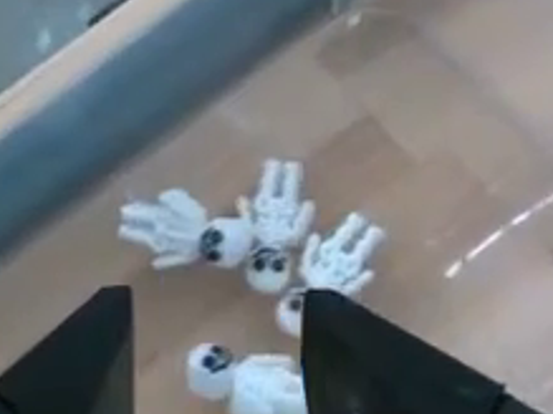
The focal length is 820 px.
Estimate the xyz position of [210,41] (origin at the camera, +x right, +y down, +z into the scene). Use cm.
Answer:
(-1.9, -4.6, 22.6)

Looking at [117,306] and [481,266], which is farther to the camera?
[481,266]

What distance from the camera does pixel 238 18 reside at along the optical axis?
22.7cm

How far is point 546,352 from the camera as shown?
219mm

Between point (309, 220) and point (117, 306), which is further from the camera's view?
point (309, 220)

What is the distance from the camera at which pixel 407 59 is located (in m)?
0.241

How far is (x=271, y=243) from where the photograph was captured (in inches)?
8.36

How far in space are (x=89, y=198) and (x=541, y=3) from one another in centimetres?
14.2

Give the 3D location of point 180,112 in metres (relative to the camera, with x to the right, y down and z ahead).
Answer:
(-0.028, -0.027, 0.233)

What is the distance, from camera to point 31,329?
0.720 feet

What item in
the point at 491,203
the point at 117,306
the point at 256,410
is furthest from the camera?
the point at 491,203

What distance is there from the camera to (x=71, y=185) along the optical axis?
22.5cm

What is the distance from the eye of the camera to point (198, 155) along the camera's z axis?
0.232 m

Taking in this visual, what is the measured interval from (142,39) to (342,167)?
0.065 m

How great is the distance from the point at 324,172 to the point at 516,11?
75 mm

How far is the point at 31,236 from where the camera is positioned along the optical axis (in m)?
0.226

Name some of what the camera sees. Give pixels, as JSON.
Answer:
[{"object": "clear bin", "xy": [470, 21]}]

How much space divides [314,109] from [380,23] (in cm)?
3.3
